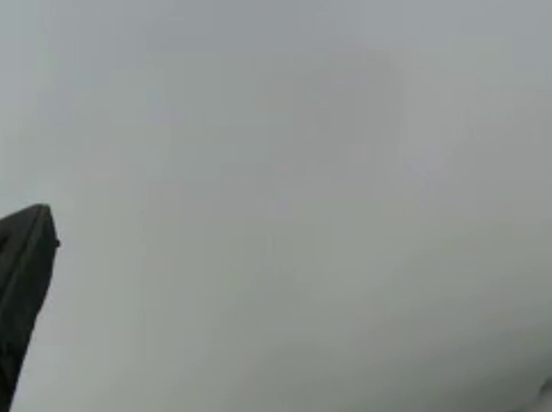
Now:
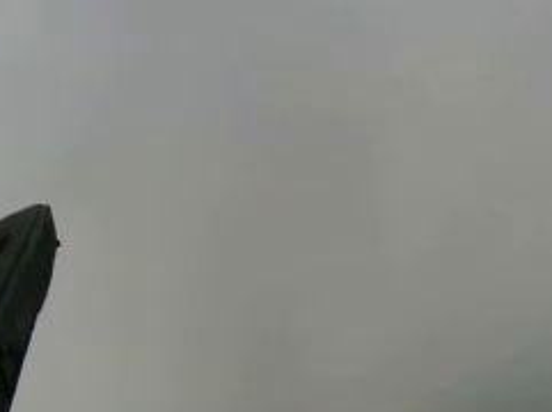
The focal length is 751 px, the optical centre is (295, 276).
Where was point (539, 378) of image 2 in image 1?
[539, 318]
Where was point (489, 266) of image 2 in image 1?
[495, 208]
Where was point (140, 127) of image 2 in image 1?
[132, 65]
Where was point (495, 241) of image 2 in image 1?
[503, 182]
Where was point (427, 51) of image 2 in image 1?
out of view
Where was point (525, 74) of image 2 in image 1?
[545, 6]
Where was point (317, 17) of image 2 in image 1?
out of view
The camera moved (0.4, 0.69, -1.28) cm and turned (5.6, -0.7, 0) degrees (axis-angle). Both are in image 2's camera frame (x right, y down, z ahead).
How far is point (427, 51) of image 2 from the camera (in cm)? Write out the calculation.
In image 1: out of view, so can't triangulate
Depth ≈ 24.5 cm
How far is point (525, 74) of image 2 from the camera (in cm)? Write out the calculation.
In image 1: (545, 6)
Lens distortion: small
Corrected for the turn = (545, 6) rotated by (-5.6, 0.7, 0) degrees = (548, 85)
Parallax in x = 548 - 525 = 23 px
Pixels from centre = 548 - 295 = 253 px
Depth = (focal length * move right - pixels from centre * move ahead) / parallax = (751 * 0.4 - 253 * (-1.28)) / 23 = (300.4 - (-323.84)) / 23 = 624.24 / 23 = 27.1 cm
